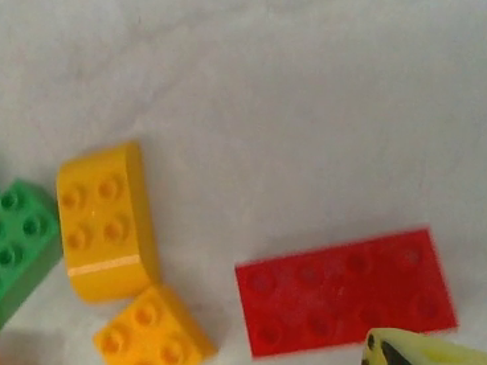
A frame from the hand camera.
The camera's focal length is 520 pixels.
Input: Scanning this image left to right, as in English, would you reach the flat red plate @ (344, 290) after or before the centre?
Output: After.
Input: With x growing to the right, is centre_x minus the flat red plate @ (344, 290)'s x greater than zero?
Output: No.
